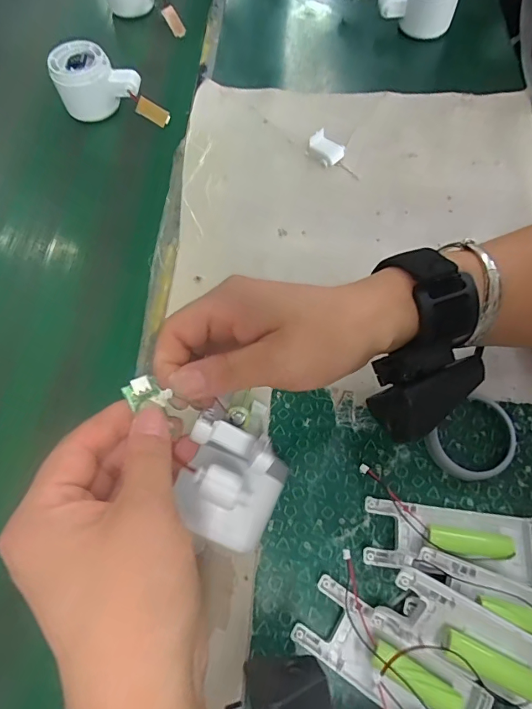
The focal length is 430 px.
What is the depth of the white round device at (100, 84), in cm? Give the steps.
Edge pixels: (51, 51), (163, 128)
Actual span: about 13.9 cm
Apparent span = sqrt((163 - 51)^2 + (128 - 51)^2) = 136 px
Distance from the camera = focal length * actual span / apparent span = 430 * 13.9 / 136 = 43.9 cm
